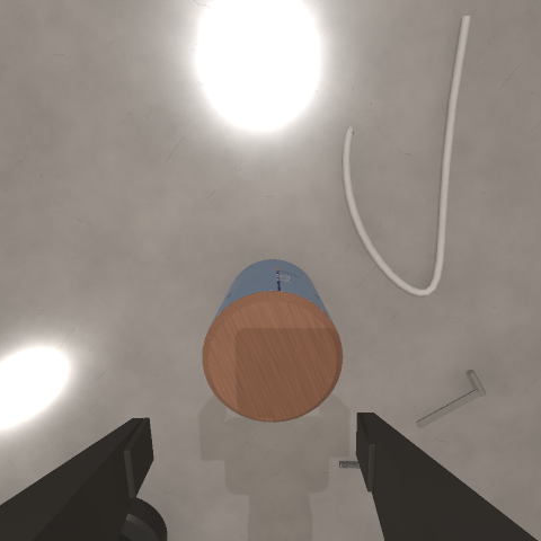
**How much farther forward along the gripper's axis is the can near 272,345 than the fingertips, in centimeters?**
The can near 272,345: 4.8 cm.

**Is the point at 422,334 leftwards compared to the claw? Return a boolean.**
false

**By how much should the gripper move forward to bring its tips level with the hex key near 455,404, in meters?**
0.155 m more.

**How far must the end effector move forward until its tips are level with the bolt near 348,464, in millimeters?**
152 mm.

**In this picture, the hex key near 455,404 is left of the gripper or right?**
Easy: right.

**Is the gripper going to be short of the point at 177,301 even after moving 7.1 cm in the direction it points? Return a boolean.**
true

